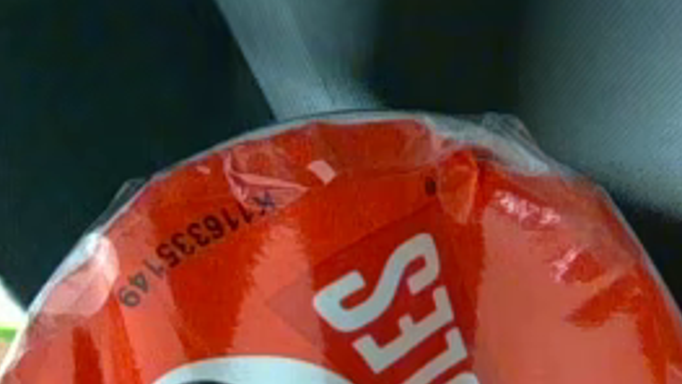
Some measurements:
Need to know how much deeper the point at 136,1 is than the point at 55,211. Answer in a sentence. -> From the viewpoint, the point at 136,1 is farther than the point at 55,211 by approximately 2.1 centimetres.
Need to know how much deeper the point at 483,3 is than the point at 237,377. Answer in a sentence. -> From the viewpoint, the point at 483,3 is farther than the point at 237,377 by approximately 8.4 centimetres.
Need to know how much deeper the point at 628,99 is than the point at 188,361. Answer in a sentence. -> From the viewpoint, the point at 628,99 is farther than the point at 188,361 by approximately 8.1 centimetres.
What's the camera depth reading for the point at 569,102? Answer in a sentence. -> Measured from the camera, the point at 569,102 is 15.8 centimetres away.
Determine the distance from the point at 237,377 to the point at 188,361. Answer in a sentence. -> The actual distance between the point at 237,377 and the point at 188,361 is close to 0.4 centimetres.
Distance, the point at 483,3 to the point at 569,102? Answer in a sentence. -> The estimated distance from the point at 569,102 to the point at 483,3 is 2.4 centimetres.
